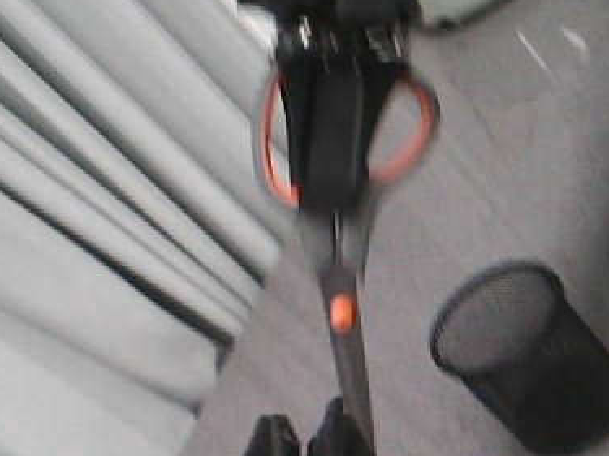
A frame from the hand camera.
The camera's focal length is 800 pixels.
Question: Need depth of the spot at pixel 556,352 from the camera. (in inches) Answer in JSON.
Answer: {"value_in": 17.9}

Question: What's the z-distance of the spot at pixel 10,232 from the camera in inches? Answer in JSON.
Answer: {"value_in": 30.3}

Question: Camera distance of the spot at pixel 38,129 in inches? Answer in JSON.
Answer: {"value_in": 32.6}

